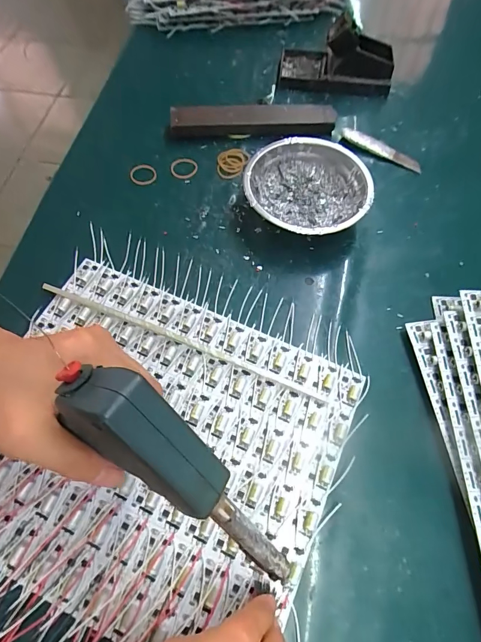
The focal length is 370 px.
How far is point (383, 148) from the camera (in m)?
0.43
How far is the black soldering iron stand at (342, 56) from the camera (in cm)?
46.4
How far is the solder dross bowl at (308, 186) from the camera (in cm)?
38.3
